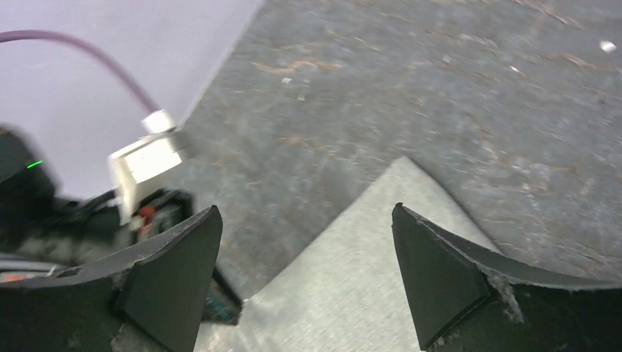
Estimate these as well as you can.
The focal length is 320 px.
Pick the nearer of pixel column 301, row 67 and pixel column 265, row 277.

Pixel column 265, row 277.

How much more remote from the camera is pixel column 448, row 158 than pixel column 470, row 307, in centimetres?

19.2 cm.

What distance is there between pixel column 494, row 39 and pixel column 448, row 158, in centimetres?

11.1 cm.

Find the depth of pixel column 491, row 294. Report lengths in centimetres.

6.8 cm.

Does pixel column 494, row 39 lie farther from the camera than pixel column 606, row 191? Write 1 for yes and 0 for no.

1

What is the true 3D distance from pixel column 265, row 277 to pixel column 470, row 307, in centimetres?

31.0 cm.

